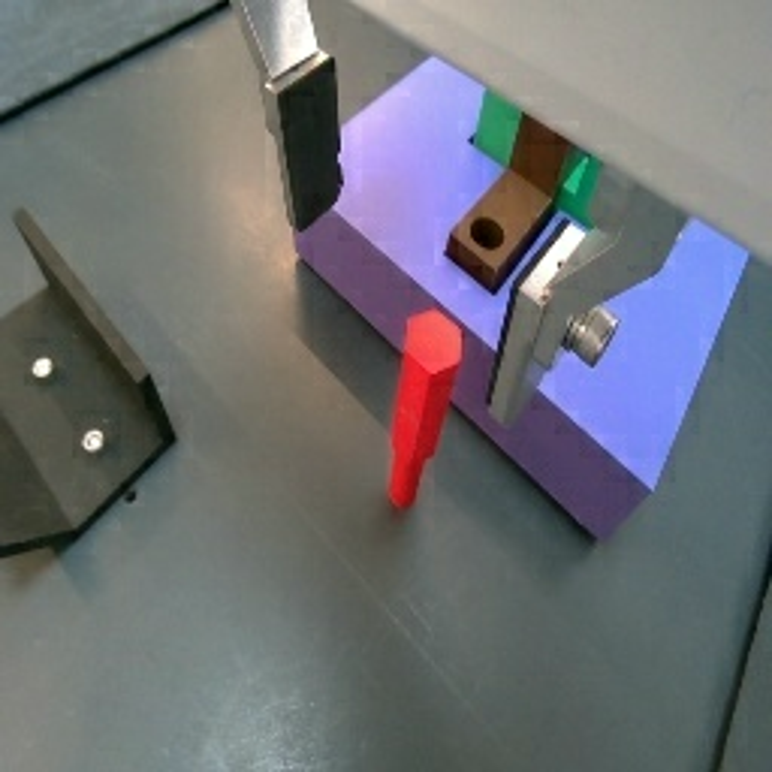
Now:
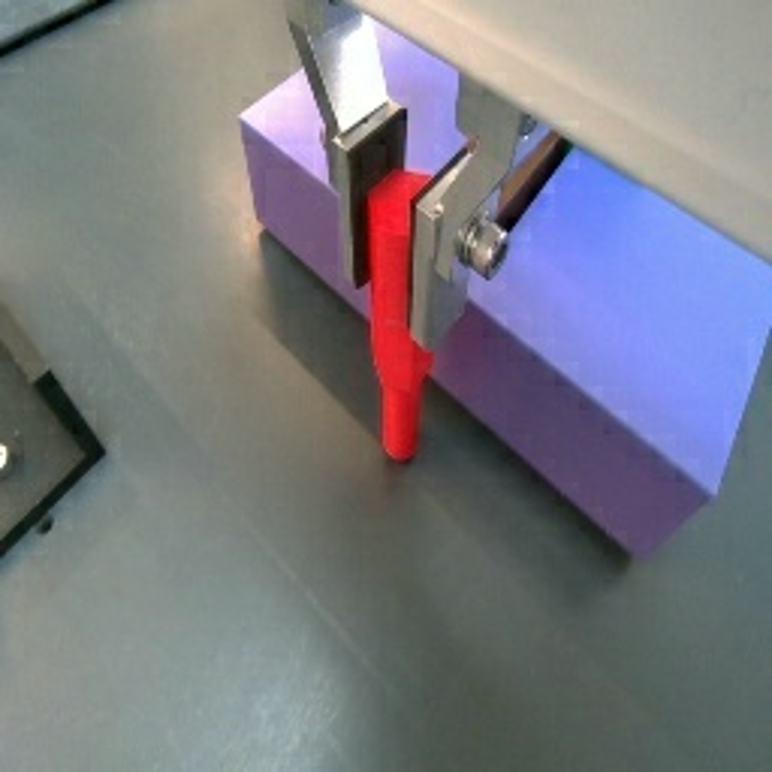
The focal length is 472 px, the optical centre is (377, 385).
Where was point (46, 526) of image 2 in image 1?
[131, 496]
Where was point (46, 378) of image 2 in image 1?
[145, 380]
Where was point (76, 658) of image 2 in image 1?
[162, 599]
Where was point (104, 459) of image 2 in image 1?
[175, 445]
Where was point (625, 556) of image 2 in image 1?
[591, 539]
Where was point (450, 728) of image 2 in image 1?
[452, 662]
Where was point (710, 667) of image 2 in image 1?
[651, 625]
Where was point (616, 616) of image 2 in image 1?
[582, 585]
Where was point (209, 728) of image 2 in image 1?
[267, 655]
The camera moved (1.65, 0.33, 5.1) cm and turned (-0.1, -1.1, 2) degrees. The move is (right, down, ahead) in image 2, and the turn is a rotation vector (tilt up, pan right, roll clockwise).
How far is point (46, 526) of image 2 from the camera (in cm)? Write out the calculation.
Same point in image 1: (131, 496)
Lens distortion: small, but non-square pixels can throw off triangulation
Estimated depth: about 19.3 cm
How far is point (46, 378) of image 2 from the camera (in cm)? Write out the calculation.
Same point in image 1: (145, 380)
Lens distortion: small
With the camera's turn undone = (145, 380) rotated by (0.1, 1.1, -2) degrees = (156, 387)
Parallax in x = 156 - 46 = 110 px
Pixels from centre = 156 - 377 = -221 px
Depth = (focal length * move right - pixels from centre * move ahead) / parallax = (472 * 1.65 - (-221) * 5.1) / 110 = (778.8 - (-1127.1)) / 110 = 1905.9 / 110 = 17.3 cm
